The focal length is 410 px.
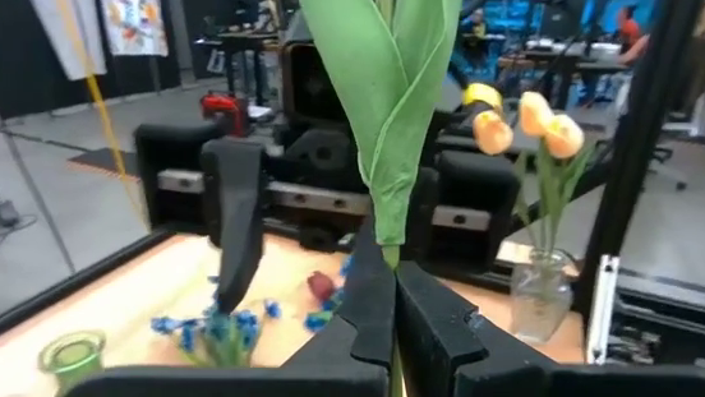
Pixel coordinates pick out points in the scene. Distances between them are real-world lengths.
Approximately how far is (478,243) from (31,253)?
283.7 cm

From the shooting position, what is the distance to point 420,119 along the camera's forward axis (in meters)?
0.106

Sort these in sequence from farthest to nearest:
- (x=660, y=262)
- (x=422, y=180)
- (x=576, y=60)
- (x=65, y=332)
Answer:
(x=576, y=60)
(x=660, y=262)
(x=65, y=332)
(x=422, y=180)

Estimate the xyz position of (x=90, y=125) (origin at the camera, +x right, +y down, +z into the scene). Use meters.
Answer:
(-2.913, -0.806, 4.594)

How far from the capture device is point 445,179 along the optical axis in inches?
7.99

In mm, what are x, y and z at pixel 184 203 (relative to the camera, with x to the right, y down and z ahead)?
(-91, 3, 225)

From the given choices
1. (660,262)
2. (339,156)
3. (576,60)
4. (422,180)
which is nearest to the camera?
(422,180)

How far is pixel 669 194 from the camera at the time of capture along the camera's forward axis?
10.284ft

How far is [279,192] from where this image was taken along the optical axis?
0.692 ft

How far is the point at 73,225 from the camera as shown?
8.475 feet

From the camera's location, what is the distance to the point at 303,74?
200mm

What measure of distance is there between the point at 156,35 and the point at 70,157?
2.716 meters

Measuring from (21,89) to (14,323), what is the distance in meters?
5.175

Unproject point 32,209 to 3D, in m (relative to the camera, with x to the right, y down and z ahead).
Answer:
(-2.165, 0.079, 2.775)

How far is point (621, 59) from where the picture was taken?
312.2 centimetres

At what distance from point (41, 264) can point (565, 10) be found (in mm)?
3849

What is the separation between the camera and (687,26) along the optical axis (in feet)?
1.468

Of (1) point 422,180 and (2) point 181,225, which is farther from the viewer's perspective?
(2) point 181,225

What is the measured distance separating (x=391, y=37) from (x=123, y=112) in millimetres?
5753

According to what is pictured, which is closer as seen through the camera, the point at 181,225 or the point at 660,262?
the point at 181,225

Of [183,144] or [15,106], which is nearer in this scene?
[183,144]

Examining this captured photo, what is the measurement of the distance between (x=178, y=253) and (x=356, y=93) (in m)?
0.725

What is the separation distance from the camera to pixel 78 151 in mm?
3865
